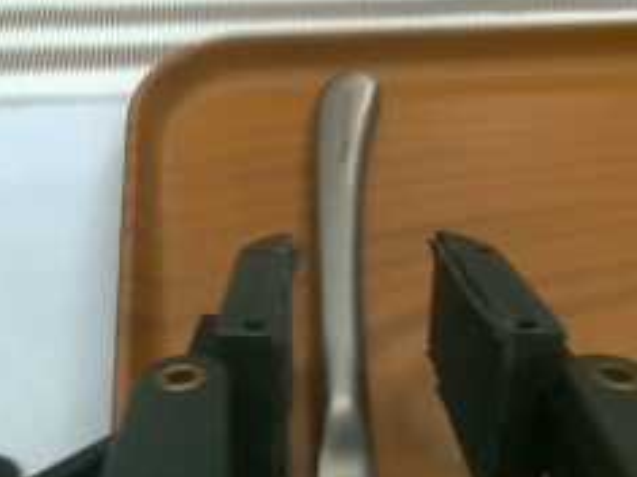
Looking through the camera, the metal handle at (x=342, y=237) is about 14.2 centimeters away.
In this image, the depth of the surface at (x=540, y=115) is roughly 18.2 centimeters.
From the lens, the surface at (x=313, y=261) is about 14.2 centimeters away.
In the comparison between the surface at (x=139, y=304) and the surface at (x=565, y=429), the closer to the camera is the surface at (x=565, y=429).
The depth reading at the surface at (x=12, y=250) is 14.2 centimeters.
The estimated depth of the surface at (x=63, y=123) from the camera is 16.9 centimeters.
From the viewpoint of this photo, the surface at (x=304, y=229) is 15.0 centimeters away.
